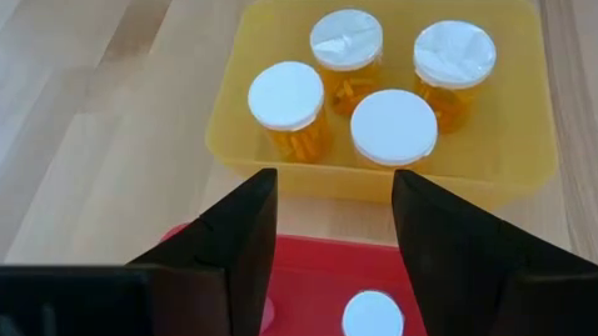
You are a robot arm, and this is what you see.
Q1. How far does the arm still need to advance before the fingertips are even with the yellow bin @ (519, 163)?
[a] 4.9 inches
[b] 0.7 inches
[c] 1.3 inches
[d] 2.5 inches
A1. a

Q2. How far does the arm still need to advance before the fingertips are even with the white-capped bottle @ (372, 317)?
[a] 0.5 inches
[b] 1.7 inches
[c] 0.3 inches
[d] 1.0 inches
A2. b

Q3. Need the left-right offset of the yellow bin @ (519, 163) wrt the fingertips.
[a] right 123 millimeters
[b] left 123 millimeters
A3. a

